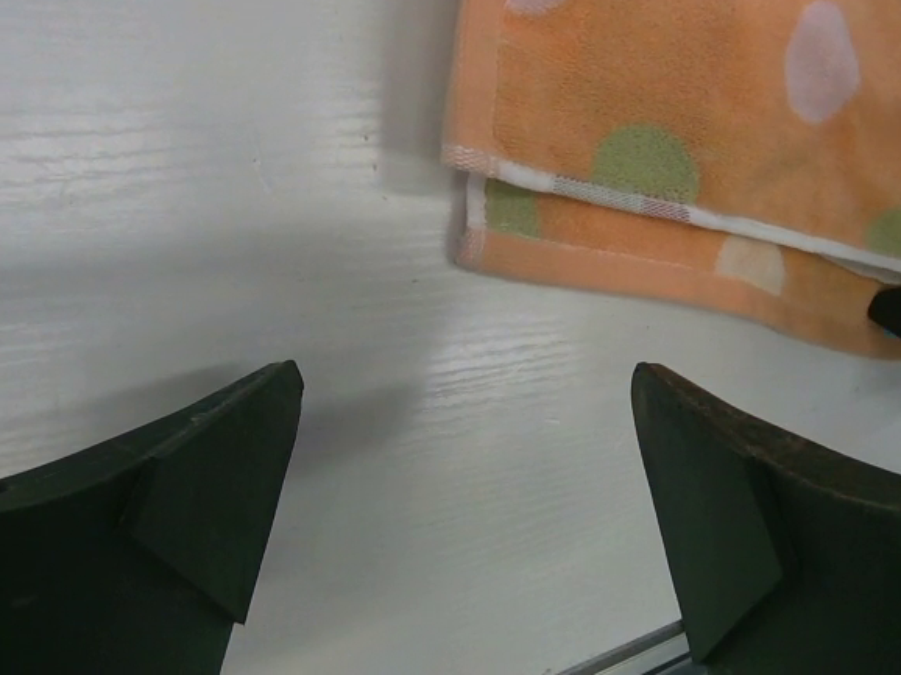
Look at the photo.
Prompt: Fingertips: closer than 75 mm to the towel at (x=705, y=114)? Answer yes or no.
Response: No

